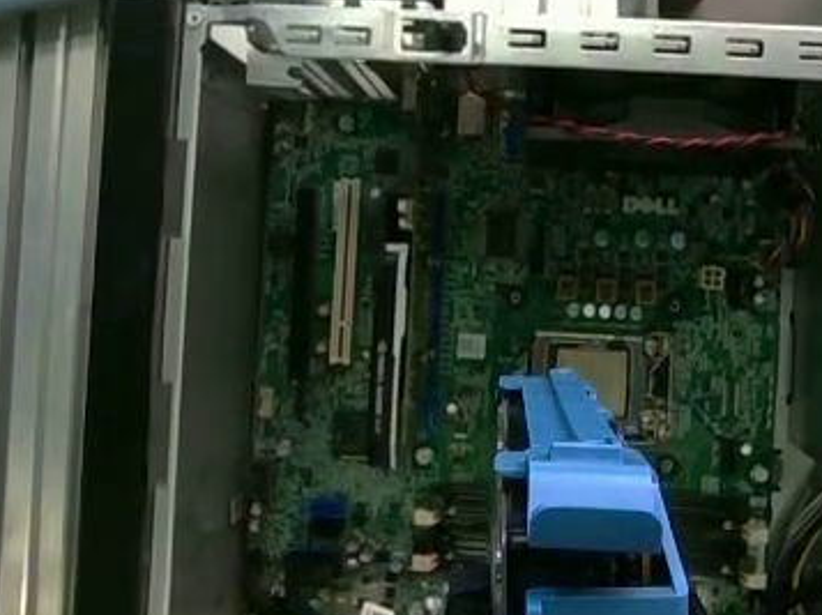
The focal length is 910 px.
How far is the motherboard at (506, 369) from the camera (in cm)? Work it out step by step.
True size ≈ 24.1 cm
Opposite edges: (262, 357), (777, 384)
Size in pixels = √((777 − 262)² + (384 − 357)²) = 516 px
Depth = focal length × true size / size in pixels = 910 × 24.1 / 516 = 42.5 cm
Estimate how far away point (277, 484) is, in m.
0.423
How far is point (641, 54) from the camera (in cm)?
27.5
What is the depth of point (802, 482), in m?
0.432
